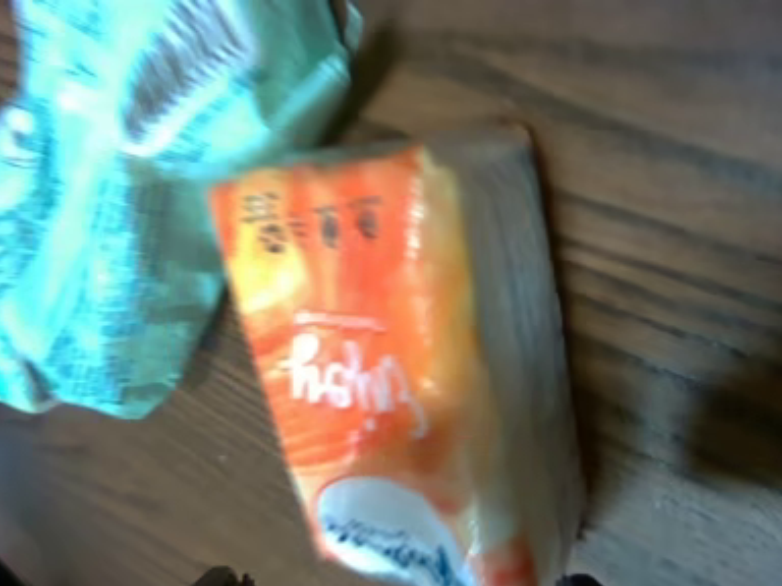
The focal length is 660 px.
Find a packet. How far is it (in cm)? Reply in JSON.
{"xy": [385, 237], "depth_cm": 8.6}
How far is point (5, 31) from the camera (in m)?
0.173
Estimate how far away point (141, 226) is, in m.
0.122
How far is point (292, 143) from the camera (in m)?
0.104
